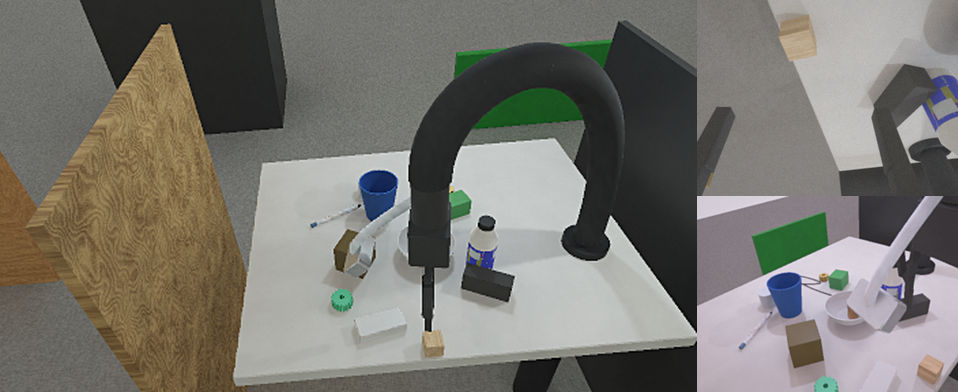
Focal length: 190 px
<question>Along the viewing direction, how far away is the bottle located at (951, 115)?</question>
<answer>Around 225 mm.</answer>
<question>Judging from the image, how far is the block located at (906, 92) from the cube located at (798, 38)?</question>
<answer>Estimated: 153 mm.</answer>
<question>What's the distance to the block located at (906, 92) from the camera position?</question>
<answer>It's roughly 246 mm from the lens.</answer>
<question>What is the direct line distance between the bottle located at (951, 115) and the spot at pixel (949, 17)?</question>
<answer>110 mm or so.</answer>
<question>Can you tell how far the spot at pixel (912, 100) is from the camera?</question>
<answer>It's 252 mm away.</answer>
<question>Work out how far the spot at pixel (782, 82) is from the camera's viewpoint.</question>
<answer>I'd estimate 1111 mm.</answer>
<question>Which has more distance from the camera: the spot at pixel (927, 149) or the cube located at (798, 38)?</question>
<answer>The spot at pixel (927, 149) is deeper.</answer>
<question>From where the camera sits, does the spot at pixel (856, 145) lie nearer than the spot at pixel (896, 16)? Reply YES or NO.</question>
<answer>NO.</answer>
